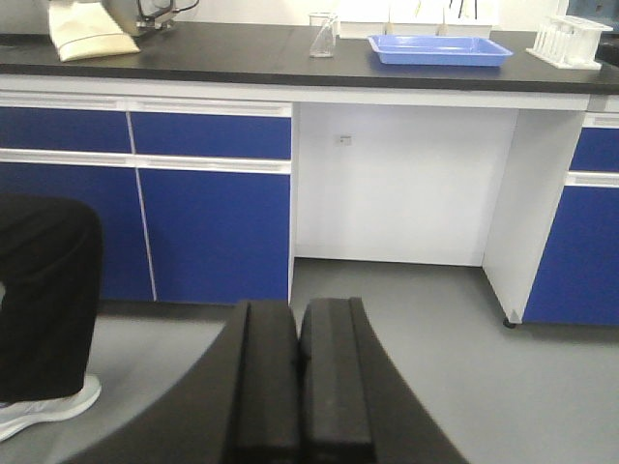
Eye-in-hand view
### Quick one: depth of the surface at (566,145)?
44.4 inches

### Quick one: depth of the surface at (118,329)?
53.9 inches

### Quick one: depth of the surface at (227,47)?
50.9 inches

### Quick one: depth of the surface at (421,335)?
55.1 inches

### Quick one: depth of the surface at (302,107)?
57.0 inches

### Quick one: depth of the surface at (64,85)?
43.0 inches

